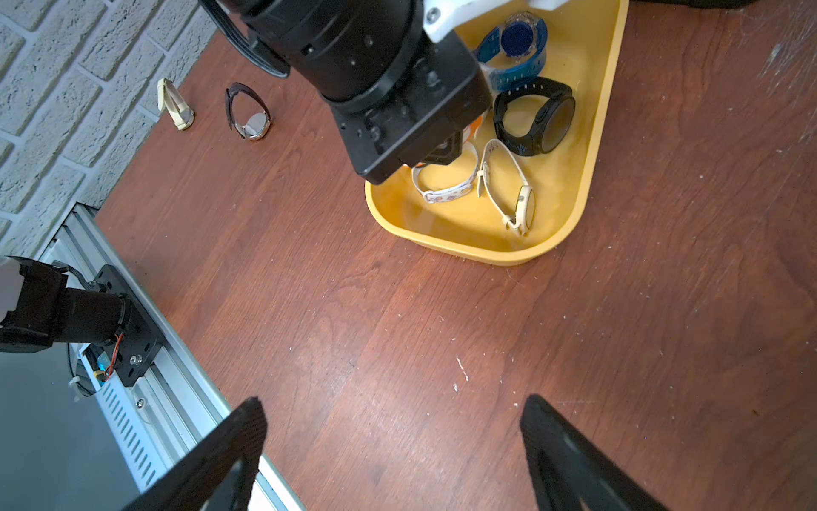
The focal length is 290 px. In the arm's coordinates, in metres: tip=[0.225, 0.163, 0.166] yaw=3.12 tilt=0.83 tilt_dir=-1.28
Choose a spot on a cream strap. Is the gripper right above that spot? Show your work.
Cream strap: pixel (435, 196)
Going straight down, the gripper lands at: (460, 378)
Error right in the picture ≈ -0.012 m
Error up in the picture ≈ 0.153 m
Picture right, in the arm's axes = (cos(yaw), sin(yaw)) = (cos(3.12), sin(3.12)) = (-1.000, 0.022)
Picture up, in the arm's axes = (-sin(yaw), cos(yaw)) = (-0.022, -1.000)
Move = error right * picture right + error up * picture up = -0.012 * (-1.000, 0.022) + 0.153 * (-0.022, -1.000) = (0.009, -0.153) m
Goal = tip + move = (0.225, 0.163) + (0.009, -0.153) = (0.234, 0.010) m
Distance to move = sqrt(0.009^2 + (-0.153)^2) = 0.153 m
Lined up (within 0.02 m)? 0.153 >= 0.02, so no
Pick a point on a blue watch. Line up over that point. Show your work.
Blue watch: pixel (517, 38)
Going straight down, the gripper lands at: (460, 378)
Error right in the picture ≈ 0.077 m
Error up in the picture ≈ 0.288 m
Picture right, in the arm's axes = (cos(yaw), sin(yaw)) = (cos(3.12), sin(3.12)) = (-1.000, 0.022)
Picture up, in the arm's axes = (-sin(yaw), cos(yaw)) = (-0.022, -1.000)
Move = error right * picture right + error up * picture up = 0.077 * (-1.000, 0.022) + 0.288 * (-0.022, -1.000) = (-0.083, -0.286) m
Goal = tip + move = (0.225, 0.163) + (-0.083, -0.286) = (0.142, -0.123) m
Distance to move = sqrt((-0.083)^2 + (-0.286)^2) = 0.298 m
Lined up before the move (within 0.02 m)? 0.298 >= 0.02, so no
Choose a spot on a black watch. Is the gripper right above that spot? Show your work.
Black watch: pixel (554, 116)
Going straight down, the gripper lands at: (460, 378)
Error right in the picture ≈ 0.092 m
Error up in the picture ≈ 0.187 m
Picture right, in the arm's axes = (cos(yaw), sin(yaw)) = (cos(3.12), sin(3.12)) = (-1.000, 0.022)
Picture up, in the arm's axes = (-sin(yaw), cos(yaw)) = (-0.022, -1.000)
Move = error right * picture right + error up * picture up = 0.092 * (-1.000, 0.022) + 0.187 * (-0.022, -1.000) = (-0.096, -0.185) m
Goal = tip + move = (0.225, 0.163) + (-0.096, -0.185) = (0.129, -0.022) m
Distance to move = sqrt((-0.096)^2 + (-0.185)^2) = 0.208 m
Lined up (within 0.02 m)? 0.208 >= 0.02, so no
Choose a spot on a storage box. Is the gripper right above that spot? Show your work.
Storage box: pixel (461, 228)
Going straight down, the gripper lands at: (460, 378)
Error right in the picture ≈ 0.008 m
Error up in the picture ≈ 0.124 m
Picture right, in the arm's axes = (cos(yaw), sin(yaw)) = (cos(3.12), sin(3.12)) = (-1.000, 0.022)
Picture up, in the arm's axes = (-sin(yaw), cos(yaw)) = (-0.022, -1.000)
Move = error right * picture right + error up * picture up = 0.008 * (-1.000, 0.022) + 0.124 * (-0.022, -1.000) = (-0.011, -0.124) m
Goal = tip + move = (0.225, 0.163) + (-0.011, -0.124) = (0.214, 0.039) m
Distance to move = sqrt((-0.011)^2 + (-0.124)^2) = 0.124 m
Lined up (within 0.02 m)? 0.124 >= 0.02, so no
